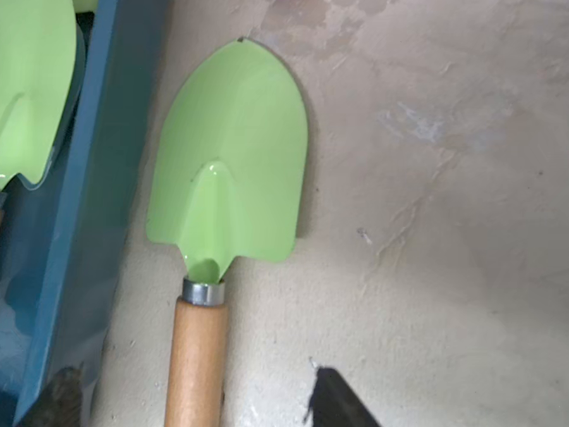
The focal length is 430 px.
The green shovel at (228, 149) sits 7.4 in from the camera.
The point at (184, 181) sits 7.4 in from the camera.
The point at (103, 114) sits 5.6 in from the camera.
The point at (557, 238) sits 6.9 in from the camera.
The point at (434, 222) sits 7.2 in from the camera.
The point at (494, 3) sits 7.1 in from the camera.
